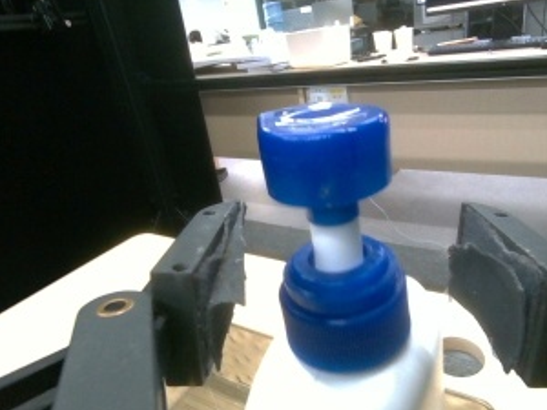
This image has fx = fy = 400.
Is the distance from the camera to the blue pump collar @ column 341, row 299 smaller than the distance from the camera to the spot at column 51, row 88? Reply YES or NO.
YES
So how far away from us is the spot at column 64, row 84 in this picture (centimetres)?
131.6 centimetres
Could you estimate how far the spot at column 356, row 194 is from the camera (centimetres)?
8.8 centimetres
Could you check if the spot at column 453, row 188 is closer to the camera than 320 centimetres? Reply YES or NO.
YES
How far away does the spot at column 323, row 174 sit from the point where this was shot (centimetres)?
8.6 centimetres
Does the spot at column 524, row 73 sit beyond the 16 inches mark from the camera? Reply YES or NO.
YES
